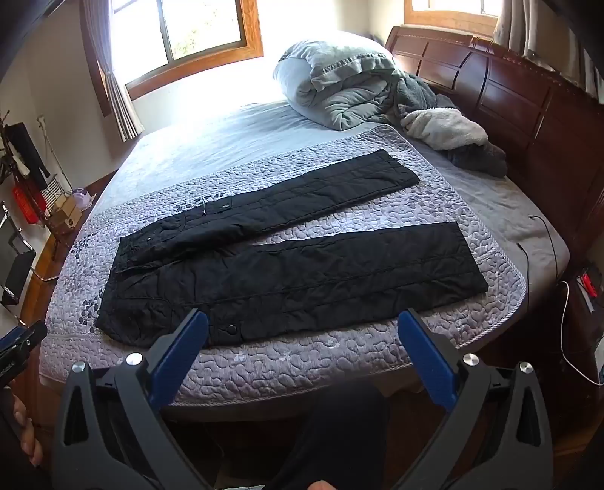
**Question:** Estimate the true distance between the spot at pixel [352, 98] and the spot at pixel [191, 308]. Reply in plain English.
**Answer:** The distance is about 100.0cm.

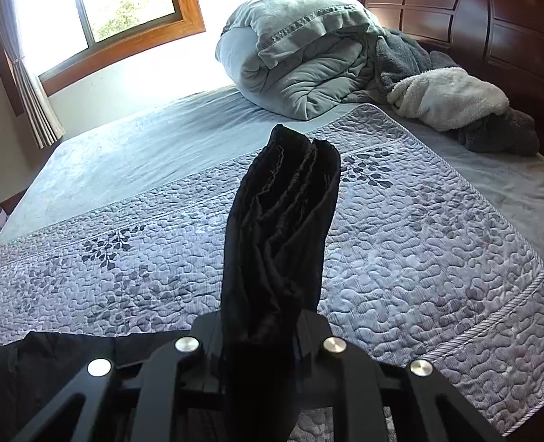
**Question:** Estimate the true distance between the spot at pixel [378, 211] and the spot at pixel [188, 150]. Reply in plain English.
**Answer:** The distance is about 63.4cm.

